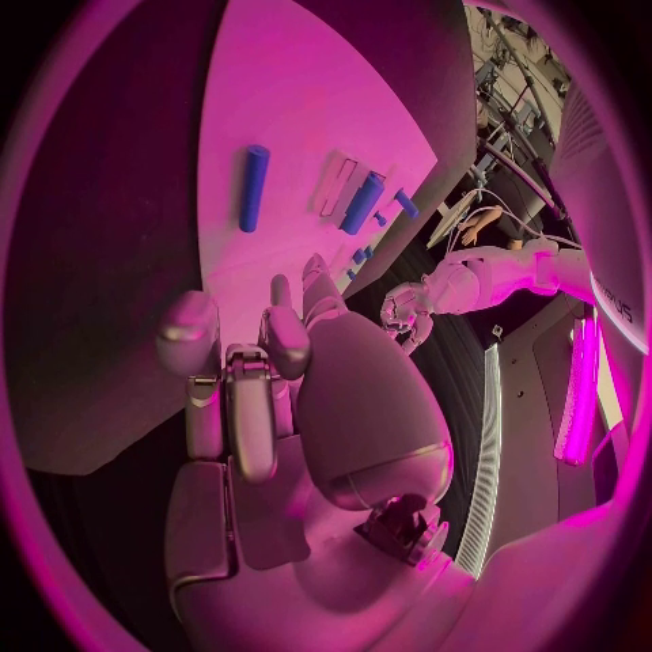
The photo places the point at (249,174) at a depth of 3.7 in.
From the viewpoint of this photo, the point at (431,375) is 50.4 in away.
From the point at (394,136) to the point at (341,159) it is 3.6 in.
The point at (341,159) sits 5.3 in from the camera.
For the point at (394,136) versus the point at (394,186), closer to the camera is the point at (394,136).
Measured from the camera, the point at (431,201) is 17.6 in away.
